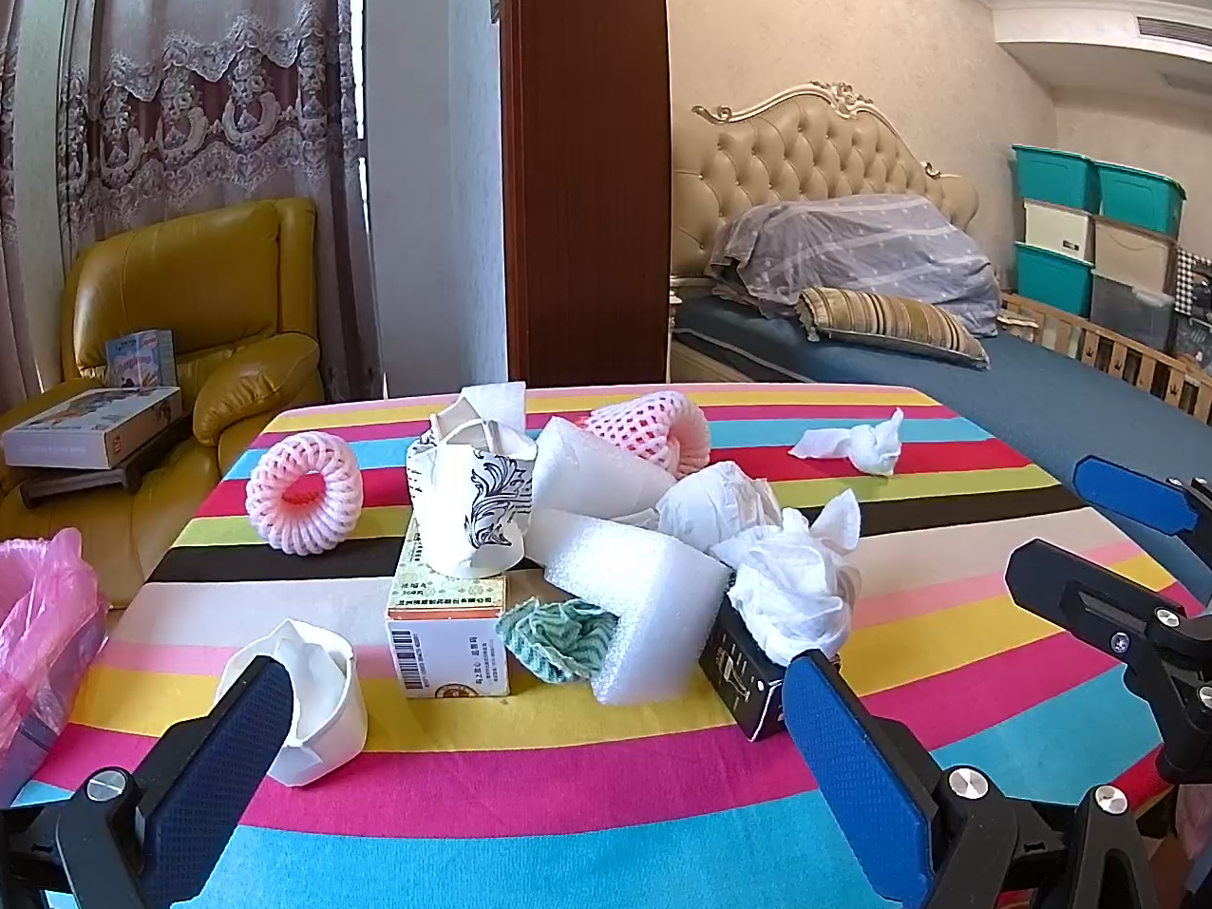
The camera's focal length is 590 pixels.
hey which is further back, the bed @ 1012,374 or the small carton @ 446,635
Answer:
The bed, I'd say.
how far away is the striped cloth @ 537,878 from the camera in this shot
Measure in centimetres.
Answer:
Roughly 17.6 cm from the viewpoint.
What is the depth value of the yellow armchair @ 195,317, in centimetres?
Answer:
That's 136.4 cm.
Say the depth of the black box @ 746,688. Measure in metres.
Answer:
I'd estimate 0.222 m.
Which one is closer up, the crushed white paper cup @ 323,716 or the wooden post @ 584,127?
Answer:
Pretty sure it's the crushed white paper cup.
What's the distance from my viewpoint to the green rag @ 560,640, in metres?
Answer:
Maybe 0.220 m.
